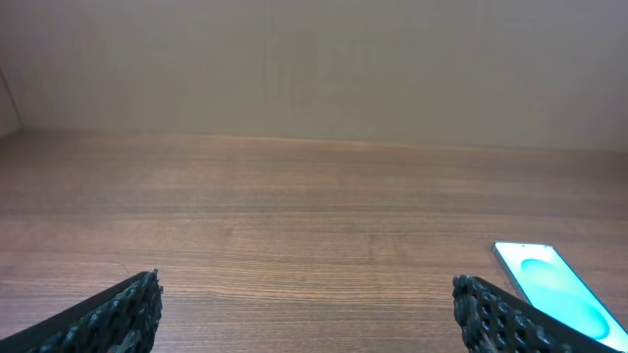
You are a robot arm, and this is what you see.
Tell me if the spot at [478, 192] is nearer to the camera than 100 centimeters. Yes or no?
yes
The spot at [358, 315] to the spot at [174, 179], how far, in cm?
33.6 centimeters
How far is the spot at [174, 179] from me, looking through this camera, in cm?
47.5 centimeters
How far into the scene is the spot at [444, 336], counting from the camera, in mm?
272 millimeters
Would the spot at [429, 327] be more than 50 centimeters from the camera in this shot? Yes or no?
no
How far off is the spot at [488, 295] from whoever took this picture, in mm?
82 millimeters
